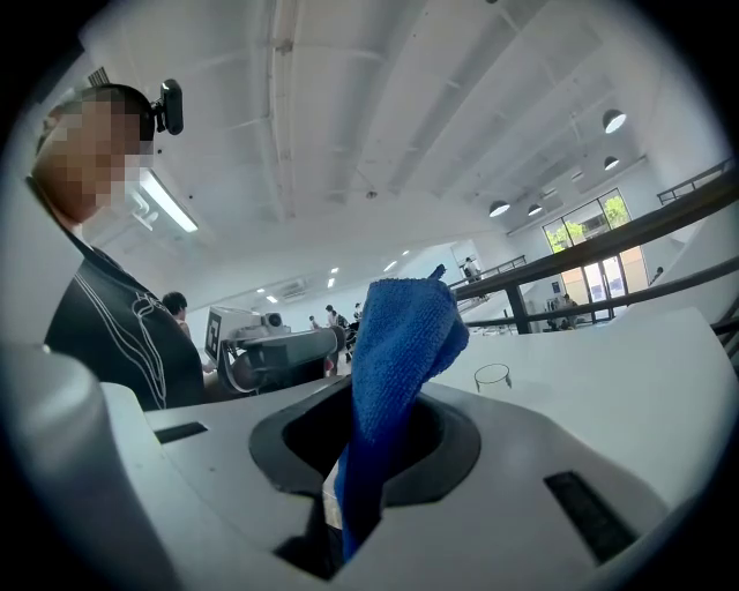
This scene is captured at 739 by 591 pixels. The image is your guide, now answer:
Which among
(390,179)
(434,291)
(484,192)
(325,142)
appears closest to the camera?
(434,291)

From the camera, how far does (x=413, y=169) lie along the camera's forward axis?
3071mm

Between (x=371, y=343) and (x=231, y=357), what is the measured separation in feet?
0.58

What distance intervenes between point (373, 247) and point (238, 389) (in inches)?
159.64

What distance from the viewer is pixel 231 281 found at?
324.1cm

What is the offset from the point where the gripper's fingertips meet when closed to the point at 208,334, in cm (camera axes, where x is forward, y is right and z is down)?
(7.5, -20.9, 0.2)

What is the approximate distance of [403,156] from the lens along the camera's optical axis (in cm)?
275.6

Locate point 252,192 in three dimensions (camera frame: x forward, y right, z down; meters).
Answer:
(2.291, -1.905, -1.638)

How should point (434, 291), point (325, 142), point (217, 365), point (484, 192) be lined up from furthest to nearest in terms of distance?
point (484, 192) → point (325, 142) → point (217, 365) → point (434, 291)

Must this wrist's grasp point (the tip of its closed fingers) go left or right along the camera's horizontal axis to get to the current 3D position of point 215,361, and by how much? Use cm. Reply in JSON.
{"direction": "left", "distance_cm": 17.5}

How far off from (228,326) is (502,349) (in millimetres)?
798

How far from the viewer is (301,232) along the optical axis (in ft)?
11.24

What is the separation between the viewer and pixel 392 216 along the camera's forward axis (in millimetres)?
3862

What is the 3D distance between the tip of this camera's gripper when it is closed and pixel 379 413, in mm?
38

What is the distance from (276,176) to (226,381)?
2975 millimetres

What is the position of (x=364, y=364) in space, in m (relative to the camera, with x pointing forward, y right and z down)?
(0.082, -0.003, 0.035)

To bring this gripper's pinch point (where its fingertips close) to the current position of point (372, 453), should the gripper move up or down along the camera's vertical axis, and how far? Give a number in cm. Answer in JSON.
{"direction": "down", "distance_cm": 2.4}

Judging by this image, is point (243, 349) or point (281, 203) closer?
point (243, 349)

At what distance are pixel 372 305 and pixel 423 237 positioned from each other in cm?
464.6

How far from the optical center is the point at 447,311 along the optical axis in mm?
83

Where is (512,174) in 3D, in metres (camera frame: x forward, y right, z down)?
(3.274, 3.686, -3.076)

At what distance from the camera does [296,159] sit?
6.929ft

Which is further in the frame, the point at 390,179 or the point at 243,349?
the point at 390,179

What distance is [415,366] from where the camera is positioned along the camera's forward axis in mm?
74

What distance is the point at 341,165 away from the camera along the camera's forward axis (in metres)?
2.55

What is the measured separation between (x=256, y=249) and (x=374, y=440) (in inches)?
159.50

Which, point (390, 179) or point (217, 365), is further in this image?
point (390, 179)
